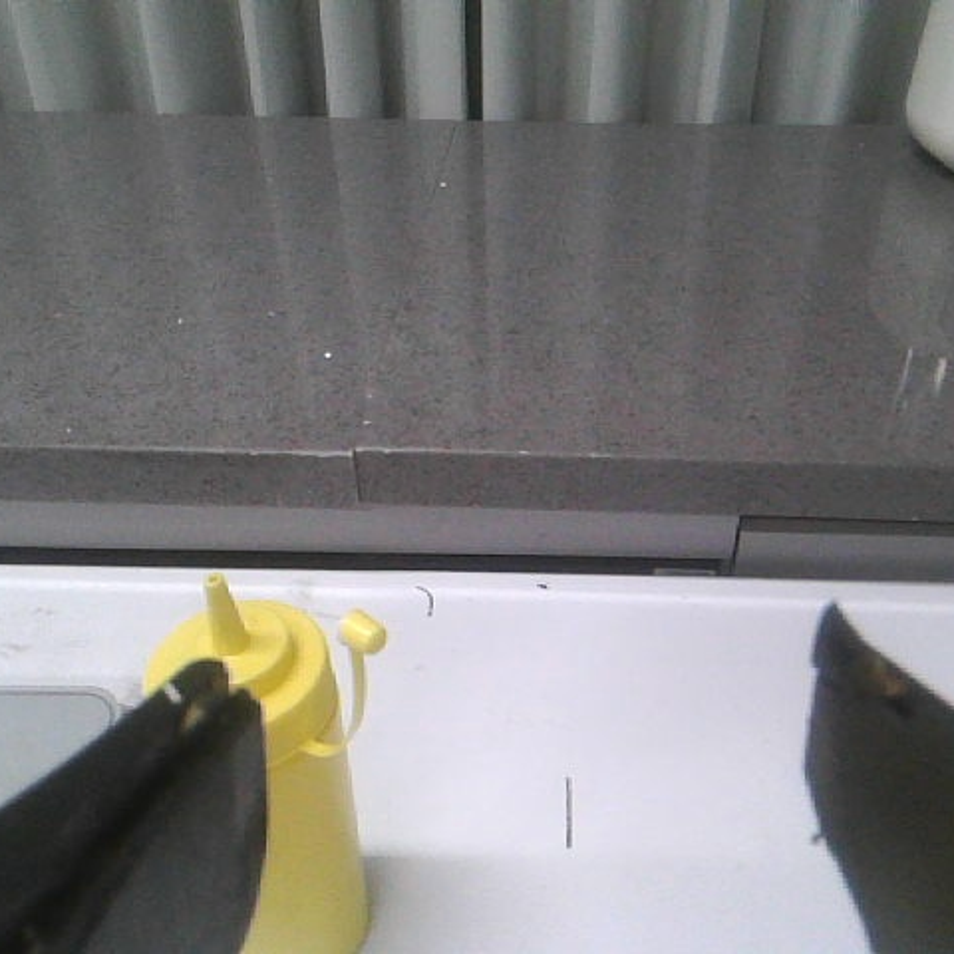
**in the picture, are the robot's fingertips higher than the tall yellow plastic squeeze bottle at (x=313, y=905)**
Yes.

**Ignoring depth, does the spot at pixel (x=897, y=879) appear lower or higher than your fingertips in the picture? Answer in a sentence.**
In the picture, the spot at pixel (x=897, y=879) appears lower than the fingertips.

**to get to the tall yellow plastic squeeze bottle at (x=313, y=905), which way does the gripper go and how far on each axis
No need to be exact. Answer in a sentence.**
Using the gripper's own axes, the move from the fingertips to the tall yellow plastic squeeze bottle at (x=313, y=905) is 8 centimeters to the left, 21 centimeters down and 19 centimeters forward.

